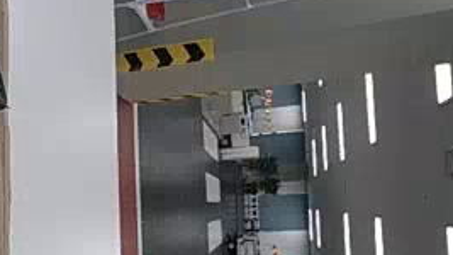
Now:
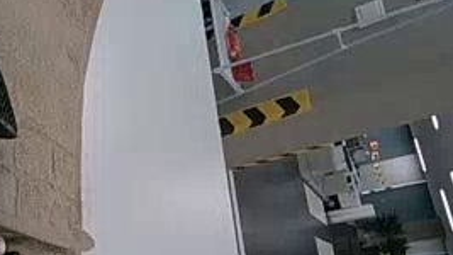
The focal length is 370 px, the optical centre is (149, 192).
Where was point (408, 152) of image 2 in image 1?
[295, 102]
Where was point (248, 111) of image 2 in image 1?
[157, 50]
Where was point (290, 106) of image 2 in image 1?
[196, 52]
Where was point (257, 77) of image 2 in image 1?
[168, 18]
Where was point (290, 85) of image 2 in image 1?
[198, 33]
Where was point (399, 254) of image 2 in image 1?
[272, 191]
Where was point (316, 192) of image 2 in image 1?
[213, 131]
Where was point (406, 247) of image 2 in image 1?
[278, 185]
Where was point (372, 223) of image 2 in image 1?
[255, 163]
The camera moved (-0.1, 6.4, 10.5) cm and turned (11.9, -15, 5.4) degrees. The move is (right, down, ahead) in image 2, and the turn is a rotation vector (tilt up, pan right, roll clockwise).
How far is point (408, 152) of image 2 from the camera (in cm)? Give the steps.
Same point in image 1: (295, 102)
Lens distortion: small
Corrected for the turn = (295, 102) rotated by (-11.9, 15, -5.4) degrees = (408, 154)
Disparity in y = 154 − 152 = 2 px, too small to triangulate
Depth ≈ 1071.1 cm
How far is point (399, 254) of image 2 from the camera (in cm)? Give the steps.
Same point in image 1: (272, 191)
Lens distortion: small
Corrected for the turn = (272, 191) rotated by (-11.9, 15, -5.4) degrees = (400, 256)
Disparity in y = 256 − 254 = 2 px, too small to triangulate
Depth ≈ 1180.1 cm
